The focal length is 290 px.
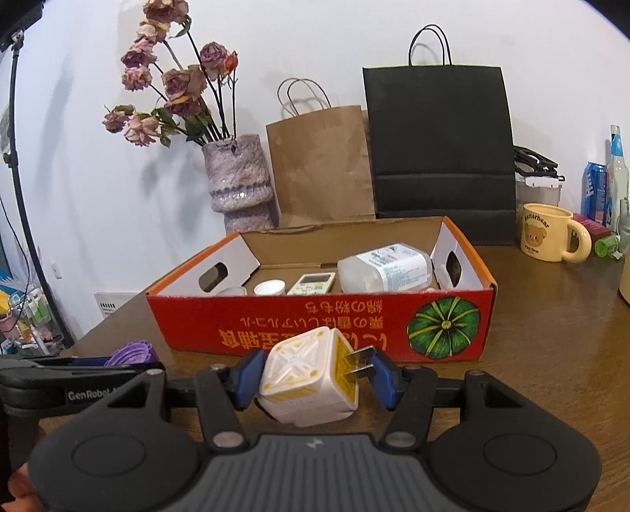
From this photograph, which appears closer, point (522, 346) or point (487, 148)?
point (522, 346)

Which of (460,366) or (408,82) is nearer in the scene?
(460,366)

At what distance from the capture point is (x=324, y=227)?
0.434 m

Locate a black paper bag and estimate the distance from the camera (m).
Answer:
(441, 149), 0.418 m

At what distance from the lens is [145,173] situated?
0.710 m

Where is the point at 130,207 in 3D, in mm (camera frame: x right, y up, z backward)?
(-592, 243, -777)

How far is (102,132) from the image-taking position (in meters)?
0.678

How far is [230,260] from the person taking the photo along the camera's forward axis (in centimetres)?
42.5

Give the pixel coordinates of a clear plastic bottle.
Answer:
(384, 267)

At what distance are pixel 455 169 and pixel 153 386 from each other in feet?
1.649

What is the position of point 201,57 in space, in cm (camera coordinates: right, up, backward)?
(-19.5, 38.4, -35.6)

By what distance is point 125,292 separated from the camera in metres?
0.953

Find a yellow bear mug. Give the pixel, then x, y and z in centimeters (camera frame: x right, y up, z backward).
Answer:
[549,232], at (36.2, 8.0, -34.2)

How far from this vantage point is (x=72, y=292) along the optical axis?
1.104 m

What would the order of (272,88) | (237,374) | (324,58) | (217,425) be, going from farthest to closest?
(272,88), (324,58), (237,374), (217,425)

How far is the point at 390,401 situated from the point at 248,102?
0.676 meters

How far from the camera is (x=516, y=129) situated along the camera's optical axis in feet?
1.439

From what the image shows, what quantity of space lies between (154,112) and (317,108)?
35.6cm

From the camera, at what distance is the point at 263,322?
0.810ft

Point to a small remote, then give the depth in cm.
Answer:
[313,283], 37.0 cm

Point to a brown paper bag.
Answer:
(319, 165)

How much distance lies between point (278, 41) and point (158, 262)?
2.386 feet
